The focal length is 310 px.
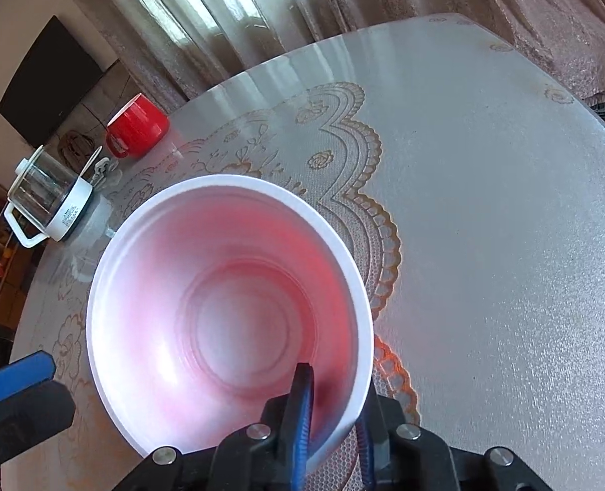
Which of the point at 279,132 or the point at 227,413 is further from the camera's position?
the point at 279,132

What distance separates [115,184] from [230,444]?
0.52m

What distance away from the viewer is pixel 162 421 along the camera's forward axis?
0.352 feet

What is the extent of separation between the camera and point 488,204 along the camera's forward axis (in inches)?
5.77

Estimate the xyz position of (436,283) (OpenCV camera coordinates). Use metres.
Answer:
(0.064, 0.017, 0.136)

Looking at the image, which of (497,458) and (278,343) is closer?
(497,458)

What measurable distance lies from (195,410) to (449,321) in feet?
0.41

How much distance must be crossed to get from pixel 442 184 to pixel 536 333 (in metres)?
0.10

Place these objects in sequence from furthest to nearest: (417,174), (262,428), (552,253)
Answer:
(417,174), (552,253), (262,428)

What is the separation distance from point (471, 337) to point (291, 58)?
461 mm

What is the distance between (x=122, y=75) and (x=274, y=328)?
2.01 meters

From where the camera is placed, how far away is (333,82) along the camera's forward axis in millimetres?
303

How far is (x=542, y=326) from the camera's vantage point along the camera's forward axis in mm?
101

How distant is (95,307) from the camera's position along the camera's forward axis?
0.11 m

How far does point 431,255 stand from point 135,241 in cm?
13.8

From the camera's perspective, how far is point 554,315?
0.10m

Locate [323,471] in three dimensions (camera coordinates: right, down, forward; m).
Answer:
(0.007, 0.098, 0.108)

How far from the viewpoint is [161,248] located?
0.12 m

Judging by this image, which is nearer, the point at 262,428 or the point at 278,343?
the point at 262,428

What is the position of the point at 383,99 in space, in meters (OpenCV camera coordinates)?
(0.068, -0.132, 0.246)

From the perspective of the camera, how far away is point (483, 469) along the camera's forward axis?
5.1 cm

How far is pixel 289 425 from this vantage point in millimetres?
75

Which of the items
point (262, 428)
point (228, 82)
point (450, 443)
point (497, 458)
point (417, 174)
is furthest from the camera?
point (228, 82)
